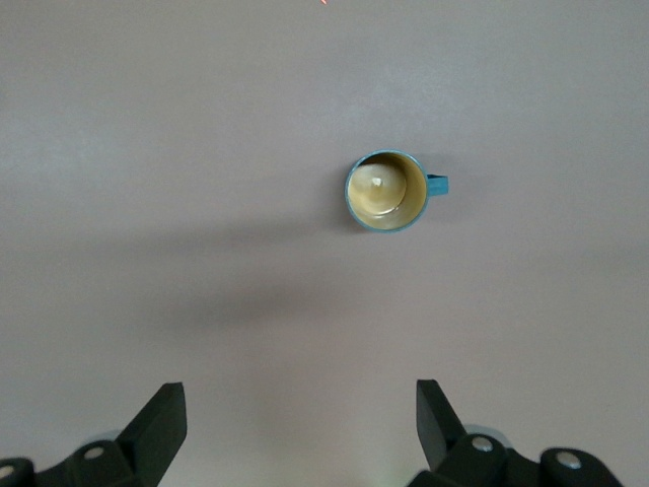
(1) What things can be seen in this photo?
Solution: A mug and black gripper fingers
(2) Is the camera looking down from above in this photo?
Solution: Yes, the scene is viewed from above.
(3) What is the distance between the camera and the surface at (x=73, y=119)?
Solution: 0.471 m
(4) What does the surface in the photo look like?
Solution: It is a plain, smooth, light grey surface.
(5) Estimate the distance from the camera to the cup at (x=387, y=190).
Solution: 0.480 m
